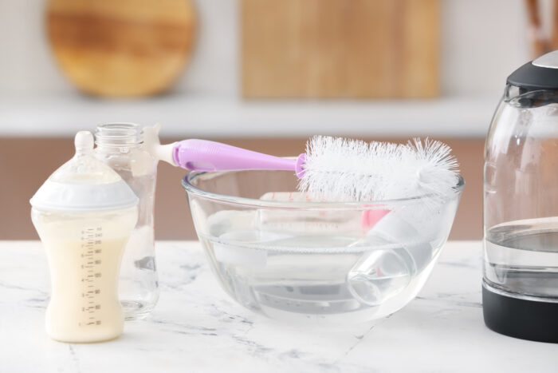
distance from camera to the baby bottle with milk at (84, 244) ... 1.023 m
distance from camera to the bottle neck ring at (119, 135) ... 1.090 m
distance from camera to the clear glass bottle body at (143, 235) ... 1.110 m
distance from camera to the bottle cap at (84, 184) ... 1.025 m
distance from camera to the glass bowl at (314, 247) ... 1.063 m
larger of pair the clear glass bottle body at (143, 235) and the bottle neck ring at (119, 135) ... the clear glass bottle body
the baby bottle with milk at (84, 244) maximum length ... 0.171 m
